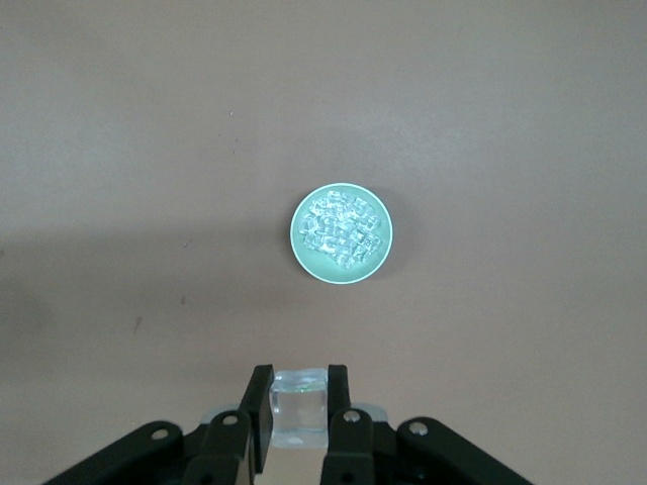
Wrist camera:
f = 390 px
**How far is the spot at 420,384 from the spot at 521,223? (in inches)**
11.2 inches

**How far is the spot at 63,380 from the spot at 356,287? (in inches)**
19.2 inches

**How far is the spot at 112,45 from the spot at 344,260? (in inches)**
17.1 inches

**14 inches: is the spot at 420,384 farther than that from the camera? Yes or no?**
Yes

